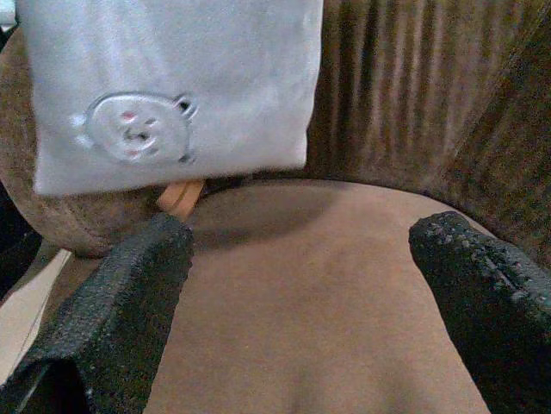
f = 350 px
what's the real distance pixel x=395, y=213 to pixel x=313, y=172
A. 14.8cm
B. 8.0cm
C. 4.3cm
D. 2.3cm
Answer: A
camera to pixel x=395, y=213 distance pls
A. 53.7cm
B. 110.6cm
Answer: A
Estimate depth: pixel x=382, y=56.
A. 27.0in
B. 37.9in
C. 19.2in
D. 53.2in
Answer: C
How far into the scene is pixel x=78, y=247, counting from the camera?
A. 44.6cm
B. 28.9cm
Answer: A
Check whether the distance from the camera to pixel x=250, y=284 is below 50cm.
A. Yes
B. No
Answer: A
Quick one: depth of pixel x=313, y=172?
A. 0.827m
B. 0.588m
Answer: B
